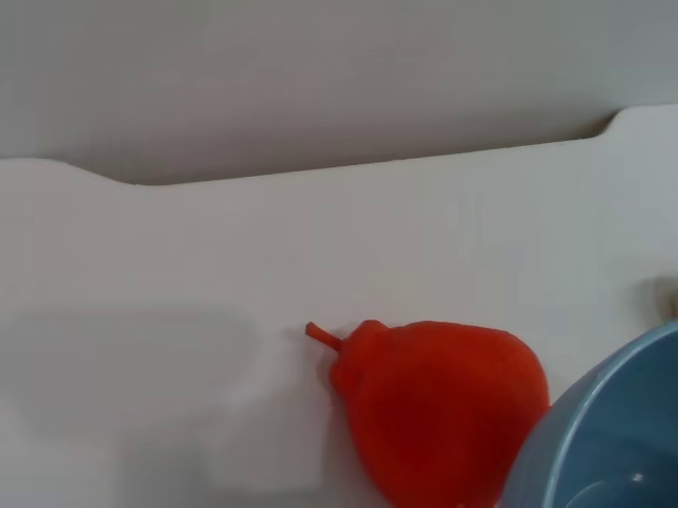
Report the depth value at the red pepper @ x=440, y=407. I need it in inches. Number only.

9.4

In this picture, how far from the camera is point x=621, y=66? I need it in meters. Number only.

0.422

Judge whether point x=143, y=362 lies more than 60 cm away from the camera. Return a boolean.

False

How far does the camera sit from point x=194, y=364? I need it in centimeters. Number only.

27.5

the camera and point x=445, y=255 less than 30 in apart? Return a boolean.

True

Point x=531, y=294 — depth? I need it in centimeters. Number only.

35.2

